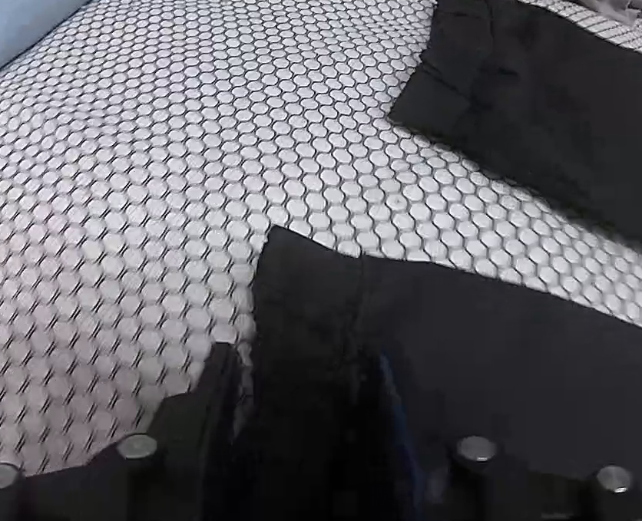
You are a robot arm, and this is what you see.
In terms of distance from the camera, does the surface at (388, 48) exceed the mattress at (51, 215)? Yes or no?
Yes.
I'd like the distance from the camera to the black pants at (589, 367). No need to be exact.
~162 millimeters.
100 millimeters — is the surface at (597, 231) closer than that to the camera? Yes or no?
No.
